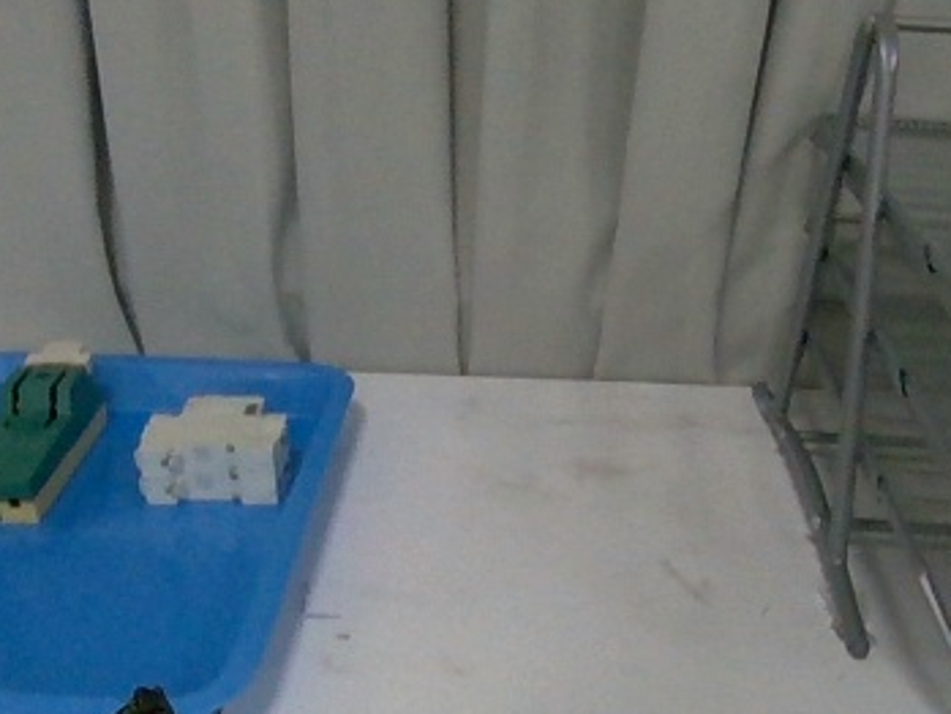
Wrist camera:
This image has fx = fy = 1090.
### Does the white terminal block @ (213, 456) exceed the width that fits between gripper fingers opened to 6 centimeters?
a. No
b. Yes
b

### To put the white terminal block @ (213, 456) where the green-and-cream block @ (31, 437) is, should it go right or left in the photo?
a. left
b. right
a

